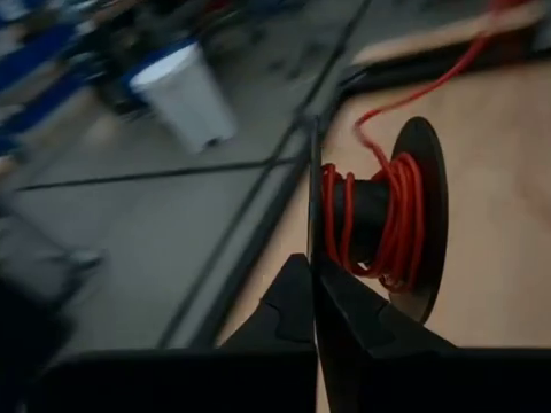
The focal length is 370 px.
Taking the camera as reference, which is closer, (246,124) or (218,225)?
(218,225)

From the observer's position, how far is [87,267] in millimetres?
2259

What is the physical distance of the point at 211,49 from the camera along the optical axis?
4.103 meters

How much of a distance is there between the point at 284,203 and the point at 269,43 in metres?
3.514

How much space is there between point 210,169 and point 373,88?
1.894m

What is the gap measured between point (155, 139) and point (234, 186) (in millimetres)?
1445

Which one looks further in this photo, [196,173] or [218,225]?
[196,173]

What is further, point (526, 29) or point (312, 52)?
point (312, 52)

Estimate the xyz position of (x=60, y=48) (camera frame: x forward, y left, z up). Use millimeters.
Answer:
(4523, 2602, 1910)

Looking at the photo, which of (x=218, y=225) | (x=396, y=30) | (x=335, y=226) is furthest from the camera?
(x=396, y=30)

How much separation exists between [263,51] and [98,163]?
1885mm

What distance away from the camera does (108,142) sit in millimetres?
3801

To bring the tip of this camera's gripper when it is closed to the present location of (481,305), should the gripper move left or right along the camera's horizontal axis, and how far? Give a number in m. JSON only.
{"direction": "right", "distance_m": 0.155}

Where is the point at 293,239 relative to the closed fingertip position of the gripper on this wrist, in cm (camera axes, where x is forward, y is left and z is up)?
(34.4, -0.9, -2.0)

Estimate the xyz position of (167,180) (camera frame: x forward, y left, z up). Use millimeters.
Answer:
(2591, 750, 179)

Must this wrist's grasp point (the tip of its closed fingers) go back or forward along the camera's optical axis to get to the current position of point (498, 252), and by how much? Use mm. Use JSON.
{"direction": "forward", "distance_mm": 211}

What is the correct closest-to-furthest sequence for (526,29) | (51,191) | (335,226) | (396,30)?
(335,226) < (526,29) < (396,30) < (51,191)

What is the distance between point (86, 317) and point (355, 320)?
2.175m

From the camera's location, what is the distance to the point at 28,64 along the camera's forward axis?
4.382 meters

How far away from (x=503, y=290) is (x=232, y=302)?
0.871 feet

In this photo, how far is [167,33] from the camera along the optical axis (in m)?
3.160

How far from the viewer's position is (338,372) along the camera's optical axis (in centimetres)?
7.8

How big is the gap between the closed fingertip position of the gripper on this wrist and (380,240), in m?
0.026

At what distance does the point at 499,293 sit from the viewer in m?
0.295

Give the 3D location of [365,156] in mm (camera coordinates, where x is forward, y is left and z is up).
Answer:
(500, -122, 67)

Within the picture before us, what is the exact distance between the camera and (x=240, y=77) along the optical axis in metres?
3.342

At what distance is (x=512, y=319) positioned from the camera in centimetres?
27.7
